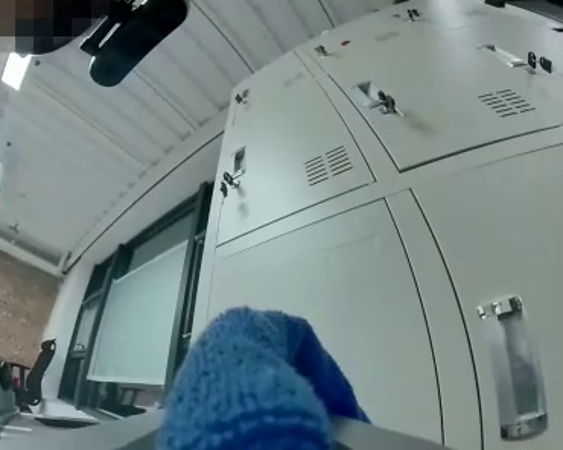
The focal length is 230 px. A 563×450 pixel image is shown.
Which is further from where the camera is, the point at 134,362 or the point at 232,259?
the point at 134,362

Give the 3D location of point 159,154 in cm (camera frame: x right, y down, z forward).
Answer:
(-125.5, -80.5, 225.3)

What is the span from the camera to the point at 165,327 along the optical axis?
149.1 centimetres

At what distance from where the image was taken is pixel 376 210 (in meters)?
0.268

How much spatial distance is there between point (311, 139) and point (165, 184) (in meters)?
2.210

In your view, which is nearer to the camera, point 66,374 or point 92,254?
point 66,374

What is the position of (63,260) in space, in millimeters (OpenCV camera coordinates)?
(-3799, 427, 2926)

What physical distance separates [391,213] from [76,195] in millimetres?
3427

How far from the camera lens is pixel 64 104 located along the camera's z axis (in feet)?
5.266

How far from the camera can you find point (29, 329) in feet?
6.922

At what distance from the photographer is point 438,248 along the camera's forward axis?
209 mm

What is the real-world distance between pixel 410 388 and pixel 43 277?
492.0 cm

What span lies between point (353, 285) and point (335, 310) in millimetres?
32

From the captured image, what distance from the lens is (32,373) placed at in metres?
1.302

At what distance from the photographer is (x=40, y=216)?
2.340 m

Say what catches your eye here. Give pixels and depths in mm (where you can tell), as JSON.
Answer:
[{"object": "locker door", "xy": [358, 291], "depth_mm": 222}, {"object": "cloth", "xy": [242, 409]}]

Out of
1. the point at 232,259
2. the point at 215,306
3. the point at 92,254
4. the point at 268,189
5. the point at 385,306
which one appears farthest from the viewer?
the point at 92,254

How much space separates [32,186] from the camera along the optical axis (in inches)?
79.19
